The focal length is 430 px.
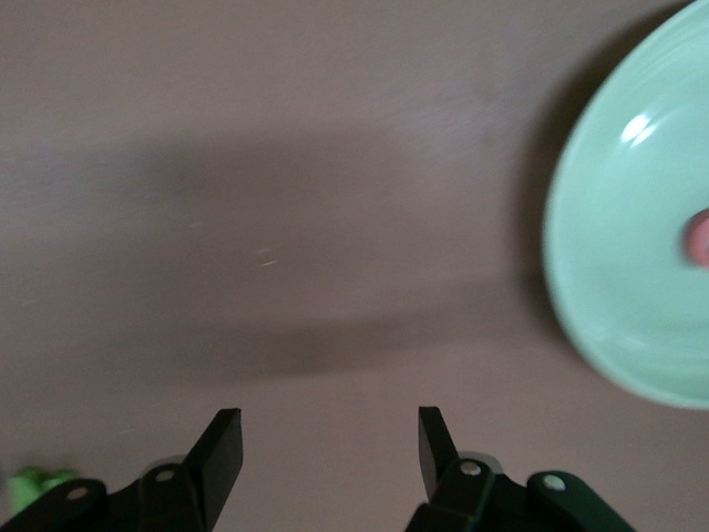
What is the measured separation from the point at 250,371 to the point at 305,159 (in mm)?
119

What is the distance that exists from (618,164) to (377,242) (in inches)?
4.78

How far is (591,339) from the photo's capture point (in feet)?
0.694

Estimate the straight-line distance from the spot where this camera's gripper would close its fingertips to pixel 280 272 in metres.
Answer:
0.086

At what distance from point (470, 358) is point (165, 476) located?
168 mm

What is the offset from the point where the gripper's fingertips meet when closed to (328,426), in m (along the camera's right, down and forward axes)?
(-0.006, 0.031, 0.082)

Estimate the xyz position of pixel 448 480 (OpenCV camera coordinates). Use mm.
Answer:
(23, 53, 106)

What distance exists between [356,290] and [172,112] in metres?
0.124

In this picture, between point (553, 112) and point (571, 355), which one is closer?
point (553, 112)

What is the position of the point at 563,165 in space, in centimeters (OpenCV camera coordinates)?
(8.9, -4.4, 18.5)

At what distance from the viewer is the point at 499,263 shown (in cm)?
22.1

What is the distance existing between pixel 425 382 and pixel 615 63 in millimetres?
183

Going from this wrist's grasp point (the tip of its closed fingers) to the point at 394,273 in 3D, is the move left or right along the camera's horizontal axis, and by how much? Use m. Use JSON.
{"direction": "right", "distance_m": 0.030}

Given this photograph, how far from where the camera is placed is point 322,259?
22.0 cm

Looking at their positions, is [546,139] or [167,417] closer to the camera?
[546,139]

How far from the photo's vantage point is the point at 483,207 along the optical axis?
0.213 m

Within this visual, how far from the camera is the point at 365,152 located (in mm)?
206

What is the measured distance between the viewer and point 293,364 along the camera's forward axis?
0.773ft

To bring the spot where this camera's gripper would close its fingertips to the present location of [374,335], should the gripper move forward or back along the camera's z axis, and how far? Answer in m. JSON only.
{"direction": "forward", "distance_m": 0.067}

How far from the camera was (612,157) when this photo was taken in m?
0.201

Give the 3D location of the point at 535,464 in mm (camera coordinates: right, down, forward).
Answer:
(106, 118, 254)

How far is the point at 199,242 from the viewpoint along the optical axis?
8.55 inches

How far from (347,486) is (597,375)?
0.521ft

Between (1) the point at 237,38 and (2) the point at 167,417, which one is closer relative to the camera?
(1) the point at 237,38

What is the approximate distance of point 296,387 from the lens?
24.0 centimetres
